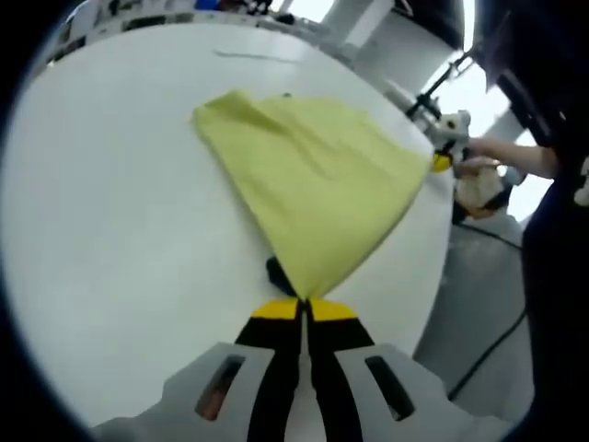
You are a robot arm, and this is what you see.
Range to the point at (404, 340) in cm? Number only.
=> 15
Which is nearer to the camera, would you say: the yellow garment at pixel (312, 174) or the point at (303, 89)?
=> yellow garment at pixel (312, 174)
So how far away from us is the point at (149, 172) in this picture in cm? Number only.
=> 12
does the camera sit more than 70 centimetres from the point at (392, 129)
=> No.
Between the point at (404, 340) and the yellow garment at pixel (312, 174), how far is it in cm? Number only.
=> 19
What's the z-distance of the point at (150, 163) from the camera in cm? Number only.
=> 13
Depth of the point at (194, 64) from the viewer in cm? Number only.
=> 23
